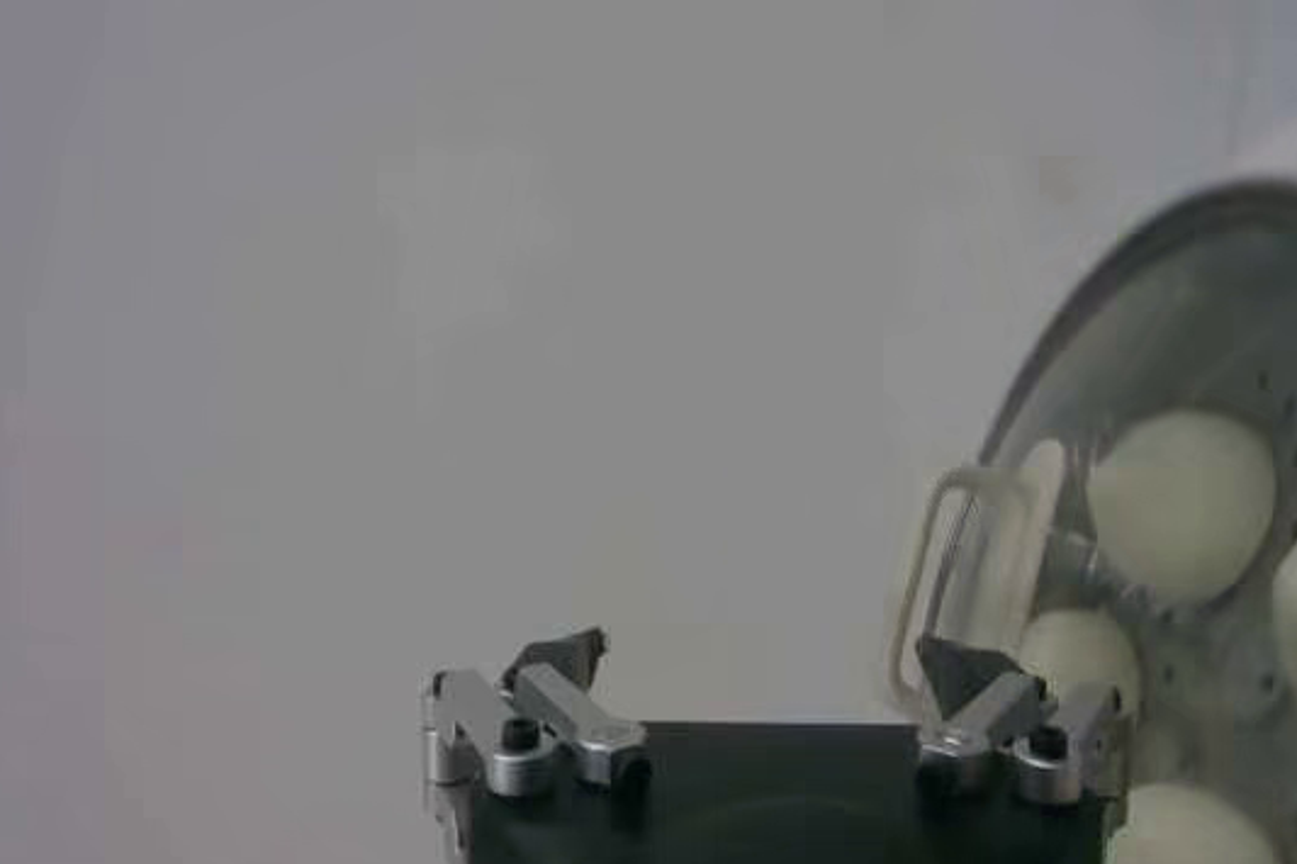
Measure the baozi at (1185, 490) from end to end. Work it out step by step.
Real size ≈ 7.6 cm
Edges: (1131, 581), (1230, 416)
Size in the image = sqrt((1230 - 1131)^2 + (581 - 416)^2) = 192 px
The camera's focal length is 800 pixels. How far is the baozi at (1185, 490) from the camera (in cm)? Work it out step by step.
Depth = focal length * real size / size in the image = 800 * 7.6 / 192 = 31.7 cm
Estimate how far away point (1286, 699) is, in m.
0.264
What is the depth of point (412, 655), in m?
0.553
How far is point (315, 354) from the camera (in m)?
0.577
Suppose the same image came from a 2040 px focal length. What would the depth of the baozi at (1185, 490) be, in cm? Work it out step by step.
Depth = focal length * real size / size in the image = 2040 * 7.6 / 192 = 80.8 cm
